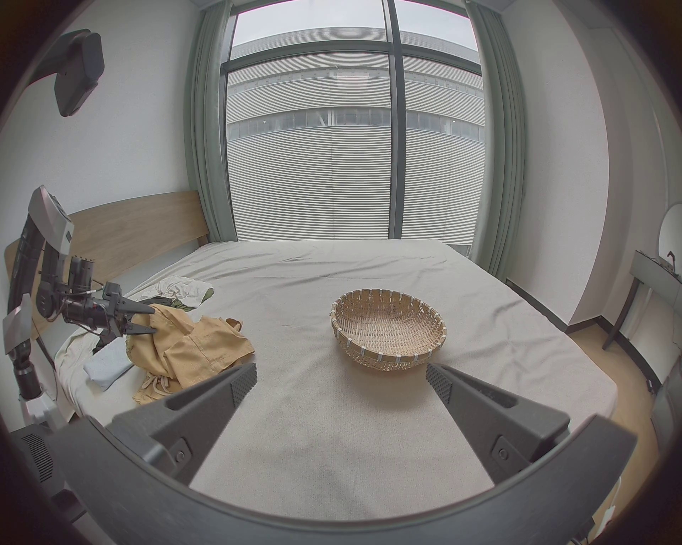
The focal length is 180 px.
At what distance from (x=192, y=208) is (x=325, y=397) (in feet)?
5.43

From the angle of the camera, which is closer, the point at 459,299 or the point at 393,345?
the point at 393,345

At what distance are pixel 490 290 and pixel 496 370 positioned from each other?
453 mm

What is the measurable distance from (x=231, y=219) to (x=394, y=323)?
150.3 centimetres

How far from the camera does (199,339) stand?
0.993ft

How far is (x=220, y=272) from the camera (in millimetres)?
845

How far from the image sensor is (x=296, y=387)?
0.33 metres

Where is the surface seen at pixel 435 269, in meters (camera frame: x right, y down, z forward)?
(0.470, -0.019, 0.848)

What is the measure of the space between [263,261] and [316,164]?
87.3 centimetres

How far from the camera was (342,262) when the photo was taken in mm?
943

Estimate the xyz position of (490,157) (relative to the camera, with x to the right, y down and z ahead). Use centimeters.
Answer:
(113.1, -87.8, 99.9)

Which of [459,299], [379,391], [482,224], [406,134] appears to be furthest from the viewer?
[482,224]

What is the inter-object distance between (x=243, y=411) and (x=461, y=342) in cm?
52.3

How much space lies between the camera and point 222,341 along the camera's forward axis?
34.4 centimetres

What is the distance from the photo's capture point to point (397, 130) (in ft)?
3.57

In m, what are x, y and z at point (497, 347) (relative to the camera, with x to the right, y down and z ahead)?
(0.411, 0.194, 0.370)

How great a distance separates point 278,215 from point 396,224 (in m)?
0.96

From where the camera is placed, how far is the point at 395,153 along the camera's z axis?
1.18m

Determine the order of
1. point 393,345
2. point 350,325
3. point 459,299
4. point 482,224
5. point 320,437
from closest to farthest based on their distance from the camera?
1. point 320,437
2. point 393,345
3. point 350,325
4. point 459,299
5. point 482,224

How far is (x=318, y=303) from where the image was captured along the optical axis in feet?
2.00

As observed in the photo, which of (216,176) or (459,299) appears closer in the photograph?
(459,299)

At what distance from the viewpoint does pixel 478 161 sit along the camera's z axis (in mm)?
1113

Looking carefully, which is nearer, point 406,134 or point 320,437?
point 320,437
